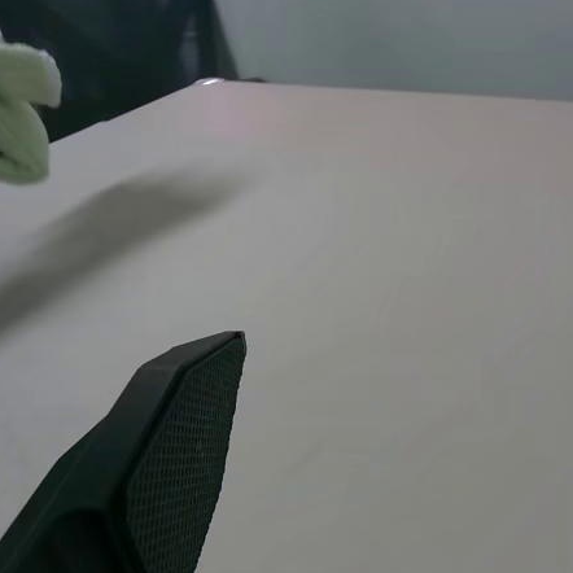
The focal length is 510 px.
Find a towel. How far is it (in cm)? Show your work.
Position in the image: (0, 103)
Edges: (8, 43), (8, 183)
Apparent size = 183 - 43 = 140 px
True size ~ 9.8 cm
Distance = focal length * true size / apparent size = 510 * 9.8 / 140 = 35.7 cm
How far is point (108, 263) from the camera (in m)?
0.366
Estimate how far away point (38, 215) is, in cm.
44.8
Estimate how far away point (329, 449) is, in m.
0.211
